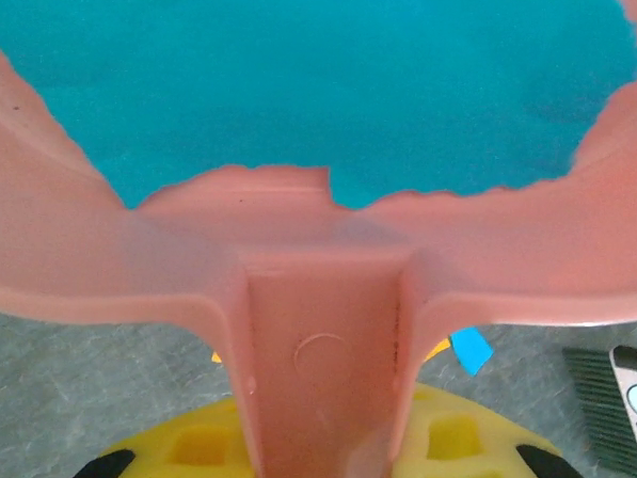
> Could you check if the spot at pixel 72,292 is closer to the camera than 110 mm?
Yes
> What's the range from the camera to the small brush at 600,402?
460 mm
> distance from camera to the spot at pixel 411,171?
75 mm
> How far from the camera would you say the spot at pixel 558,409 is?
470 mm
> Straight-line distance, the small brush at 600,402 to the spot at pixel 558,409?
43 mm
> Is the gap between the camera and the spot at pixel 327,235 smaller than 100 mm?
Yes
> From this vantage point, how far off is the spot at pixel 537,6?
66 mm
